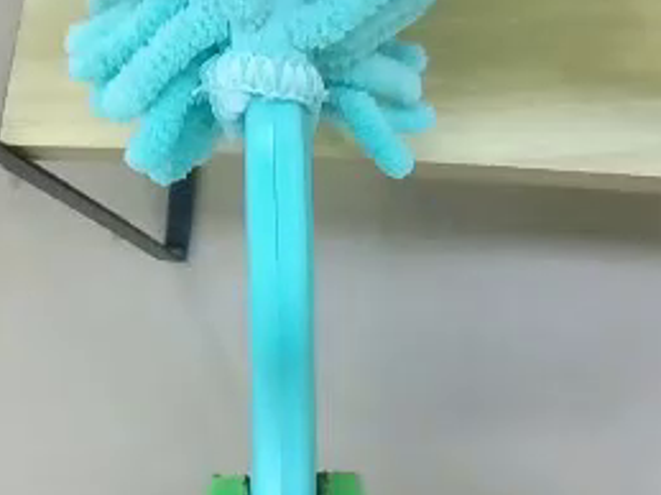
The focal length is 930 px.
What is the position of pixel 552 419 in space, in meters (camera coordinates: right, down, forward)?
(0.089, 0.067, 0.358)

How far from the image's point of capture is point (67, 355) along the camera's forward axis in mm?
414

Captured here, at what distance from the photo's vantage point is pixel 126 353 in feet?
1.336

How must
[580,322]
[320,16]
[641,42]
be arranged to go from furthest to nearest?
[580,322] > [641,42] > [320,16]

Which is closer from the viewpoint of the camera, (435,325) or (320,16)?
(320,16)

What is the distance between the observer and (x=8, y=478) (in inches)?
16.15

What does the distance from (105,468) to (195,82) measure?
299mm

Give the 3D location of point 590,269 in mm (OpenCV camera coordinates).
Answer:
(105, 8, 366)

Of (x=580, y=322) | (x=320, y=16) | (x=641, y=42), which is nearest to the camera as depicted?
(x=320, y=16)

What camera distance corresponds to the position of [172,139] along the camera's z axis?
0.465ft

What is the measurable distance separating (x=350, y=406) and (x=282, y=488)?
0.259m

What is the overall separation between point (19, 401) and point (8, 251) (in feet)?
0.242

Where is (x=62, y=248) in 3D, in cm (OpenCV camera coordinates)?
(-12.5, 0.0, 42.4)

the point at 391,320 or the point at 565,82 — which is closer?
the point at 565,82

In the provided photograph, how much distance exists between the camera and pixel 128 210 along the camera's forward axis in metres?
0.419

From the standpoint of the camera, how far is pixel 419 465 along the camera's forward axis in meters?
0.367

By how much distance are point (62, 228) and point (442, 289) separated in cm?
18.0

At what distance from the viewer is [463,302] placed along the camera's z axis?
376mm

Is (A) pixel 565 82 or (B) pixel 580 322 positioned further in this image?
(B) pixel 580 322

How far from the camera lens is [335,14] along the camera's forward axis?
0.134 m

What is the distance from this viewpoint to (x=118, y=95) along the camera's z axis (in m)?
0.139

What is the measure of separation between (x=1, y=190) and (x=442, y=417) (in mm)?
240
